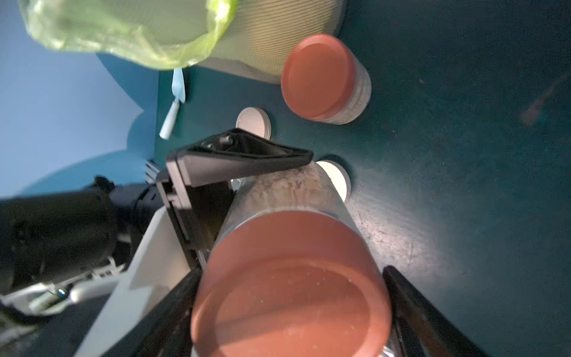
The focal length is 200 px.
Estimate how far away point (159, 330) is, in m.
0.07
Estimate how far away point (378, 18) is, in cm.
27.3
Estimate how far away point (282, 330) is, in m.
0.07
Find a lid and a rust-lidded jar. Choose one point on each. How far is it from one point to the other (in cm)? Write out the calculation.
Lid: at (320, 70), depth ≈ 20.9 cm
Rust-lidded jar: at (292, 295), depth ≈ 6.7 cm
Difference across the image ≈ 13.8 cm
Depth difference = 20.9 − 6.7 = 14.2 cm
Total distance = √(difference across the image² + depth difference²) = √(13.8² + 14.2²) = 19.8 cm
